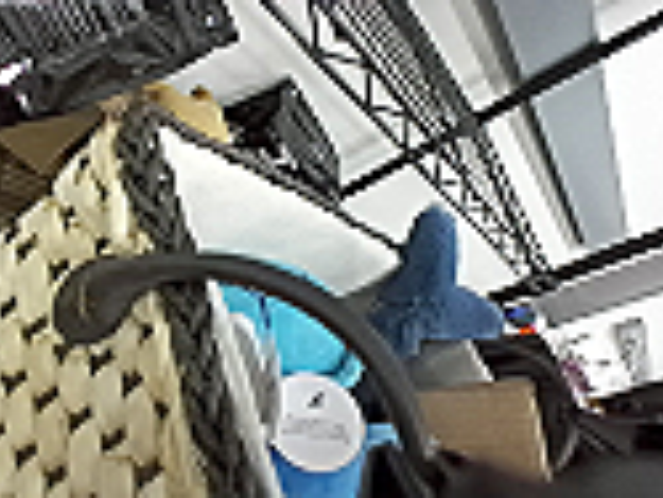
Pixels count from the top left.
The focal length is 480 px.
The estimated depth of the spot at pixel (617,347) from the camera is 2.697 m.
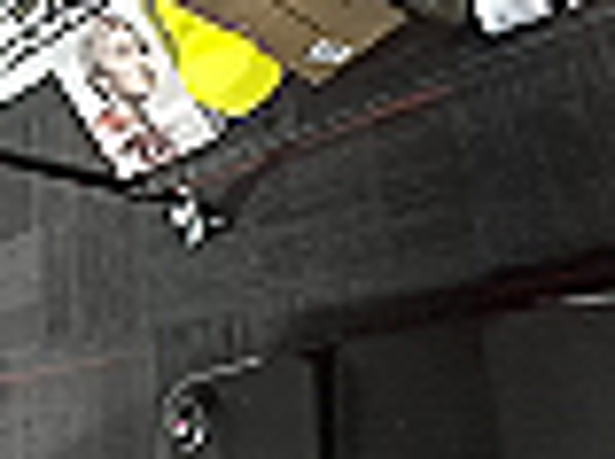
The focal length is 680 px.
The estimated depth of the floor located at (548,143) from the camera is 0.908 m.
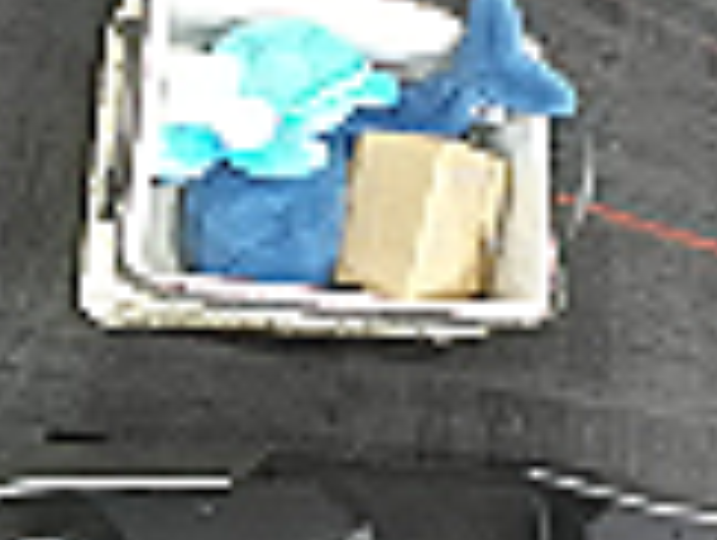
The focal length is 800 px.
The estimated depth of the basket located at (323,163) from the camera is 0.666 m.
